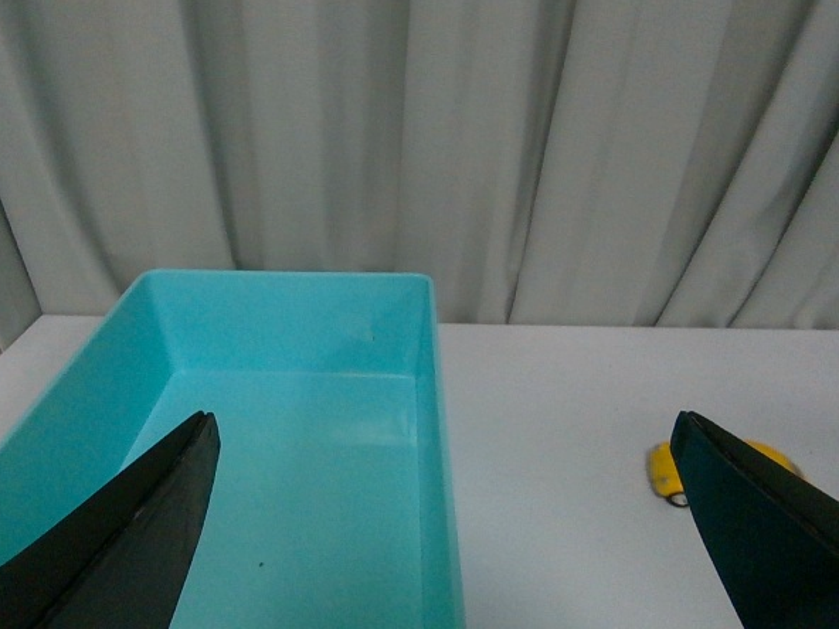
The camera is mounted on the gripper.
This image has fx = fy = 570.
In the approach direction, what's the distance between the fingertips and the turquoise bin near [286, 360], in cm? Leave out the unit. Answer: 32.7
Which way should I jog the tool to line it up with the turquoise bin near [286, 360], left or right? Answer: left
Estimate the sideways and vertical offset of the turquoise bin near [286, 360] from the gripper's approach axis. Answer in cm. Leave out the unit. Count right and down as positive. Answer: -9.5, 22.9
